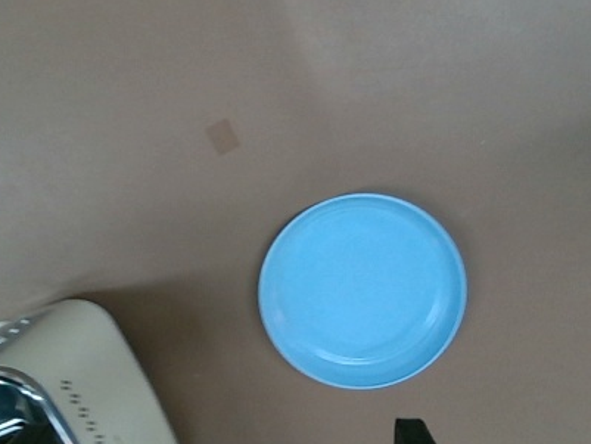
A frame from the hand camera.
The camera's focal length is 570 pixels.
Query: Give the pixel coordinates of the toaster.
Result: [106, 404]
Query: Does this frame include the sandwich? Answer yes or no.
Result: No
